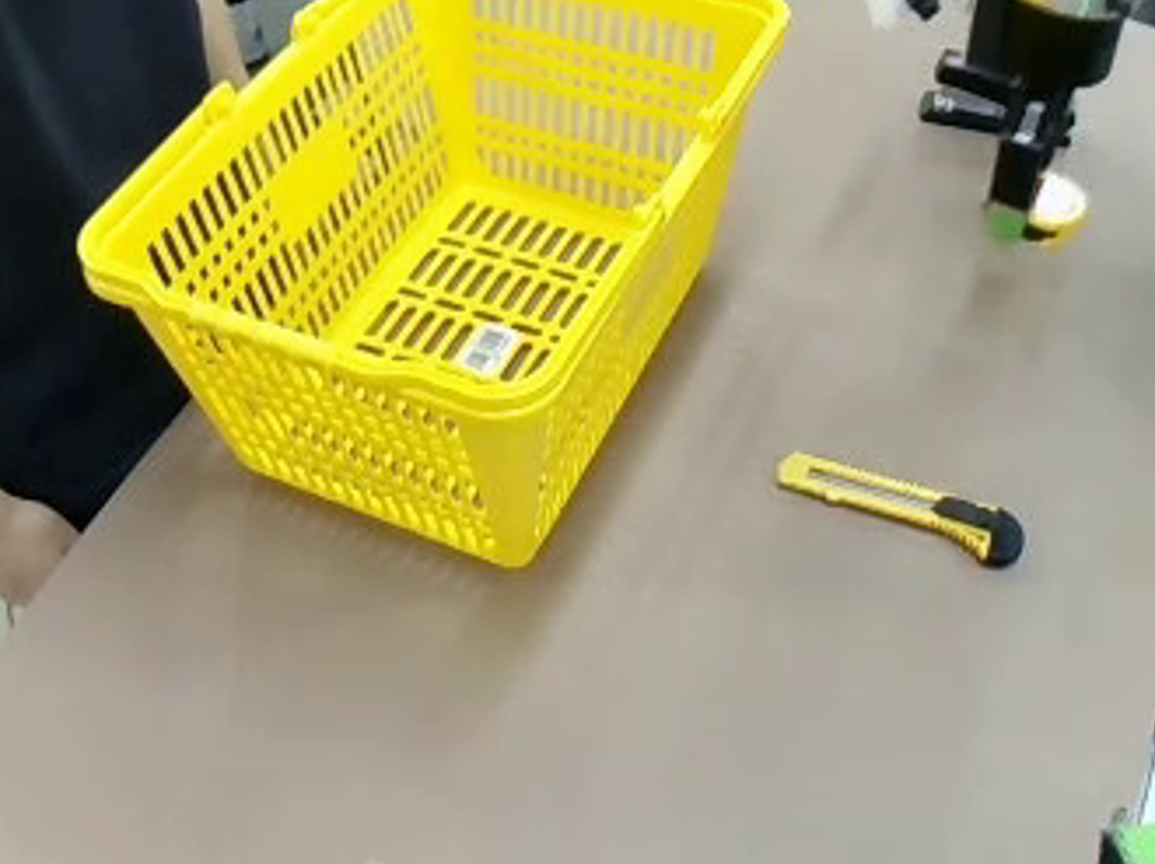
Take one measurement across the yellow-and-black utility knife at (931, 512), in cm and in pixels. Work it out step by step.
Real span ≈ 14.1 cm
Edge pixels: (789, 458), (1021, 547)
Span in the image = √((1021 - 789)² + (547 - 458)²) = 248 px
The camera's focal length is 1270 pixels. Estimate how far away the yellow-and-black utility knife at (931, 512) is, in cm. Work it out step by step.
Depth = focal length × real span / span in the image = 1270 × 14.1 / 248 = 72.2 cm
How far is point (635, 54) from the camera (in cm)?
74.4
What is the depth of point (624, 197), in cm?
82.0
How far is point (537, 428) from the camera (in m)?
0.552
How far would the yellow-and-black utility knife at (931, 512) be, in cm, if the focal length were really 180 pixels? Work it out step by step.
Depth = focal length × real span / span in the image = 180 × 14.1 / 248 = 10.2 cm
